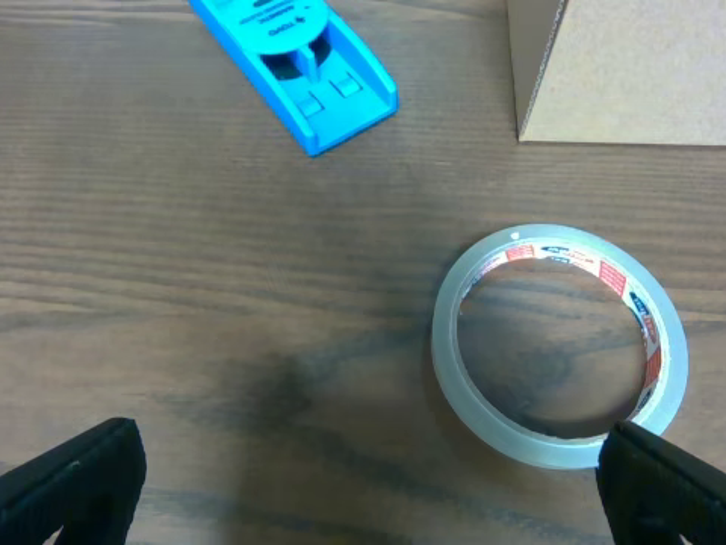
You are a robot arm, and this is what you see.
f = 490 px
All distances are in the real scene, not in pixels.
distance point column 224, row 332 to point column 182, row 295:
2.6 centimeters
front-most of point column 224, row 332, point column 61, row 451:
Point column 61, row 451
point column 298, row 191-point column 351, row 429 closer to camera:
Point column 351, row 429
